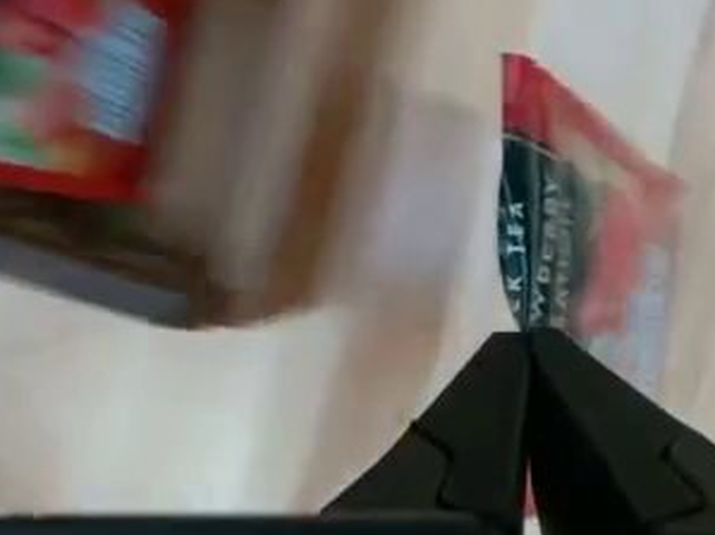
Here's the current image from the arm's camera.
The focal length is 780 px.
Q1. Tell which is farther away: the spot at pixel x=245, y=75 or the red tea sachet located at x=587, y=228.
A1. That's the spot at pixel x=245, y=75.

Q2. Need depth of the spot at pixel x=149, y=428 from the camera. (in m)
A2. The spot at pixel x=149, y=428 sits about 0.227 metres away.

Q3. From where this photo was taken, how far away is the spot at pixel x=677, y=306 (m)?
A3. Looks like 0.189 metres.

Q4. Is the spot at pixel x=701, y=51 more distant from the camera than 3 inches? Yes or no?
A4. yes

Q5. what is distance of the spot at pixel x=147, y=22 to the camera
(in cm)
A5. Estimated at 19.7 centimetres.

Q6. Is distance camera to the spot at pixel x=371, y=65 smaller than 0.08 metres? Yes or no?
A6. no

